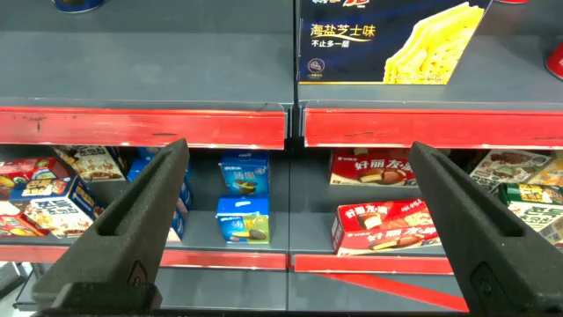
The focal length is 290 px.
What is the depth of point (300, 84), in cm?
27.8
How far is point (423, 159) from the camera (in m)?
0.11
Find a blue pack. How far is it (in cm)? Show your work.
Position in the image: (244, 164)
Edge pixels: (223, 172), (268, 172)
Size in pixels = 268 - 223 = 45 px
Physical size: about 9.0 cm
Distance = focal length * physical size / size in pixels = 290 * 9.0 / 45 = 58.0 cm
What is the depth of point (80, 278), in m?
0.06
